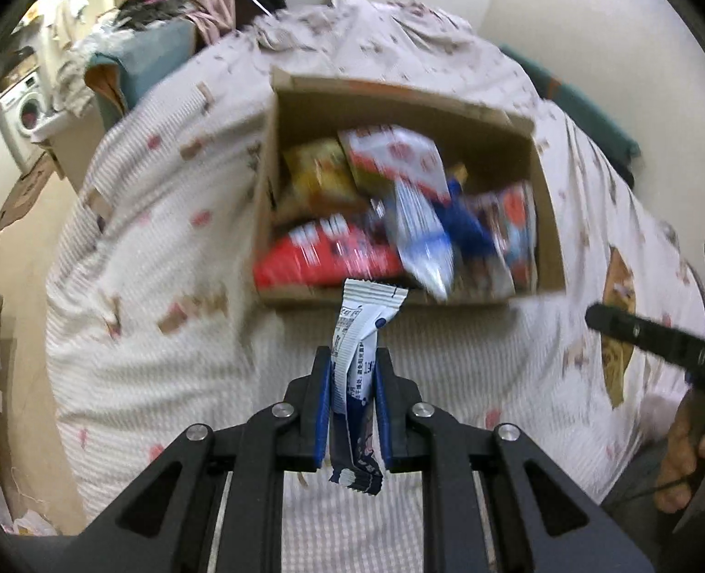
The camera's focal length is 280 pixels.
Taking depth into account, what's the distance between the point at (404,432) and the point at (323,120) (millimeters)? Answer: 272 mm.
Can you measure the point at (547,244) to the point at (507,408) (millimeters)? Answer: 172 mm.
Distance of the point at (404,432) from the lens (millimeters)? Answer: 74 mm.
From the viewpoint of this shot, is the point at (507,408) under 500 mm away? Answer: Yes.
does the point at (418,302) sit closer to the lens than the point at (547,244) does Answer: Yes.
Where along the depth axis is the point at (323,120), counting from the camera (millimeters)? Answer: 245 mm.
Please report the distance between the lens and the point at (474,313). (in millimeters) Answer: 278 mm.
